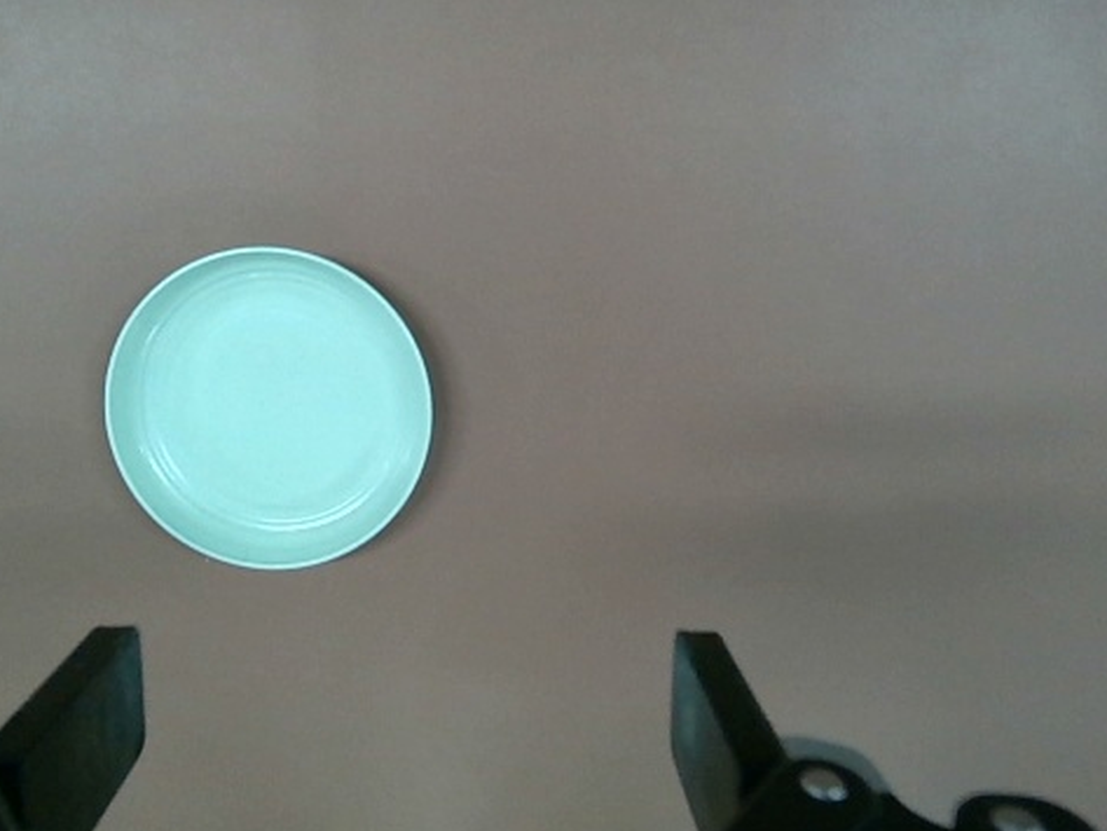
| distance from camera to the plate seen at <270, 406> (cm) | 56.5 |
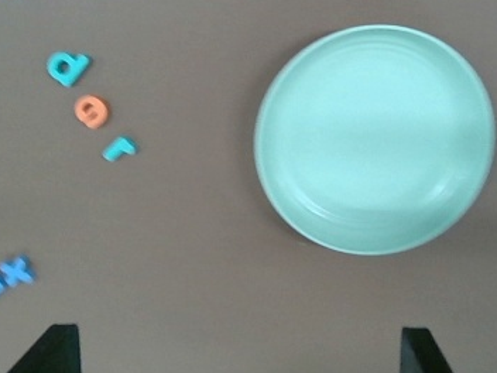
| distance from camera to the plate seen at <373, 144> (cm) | 47.8 |
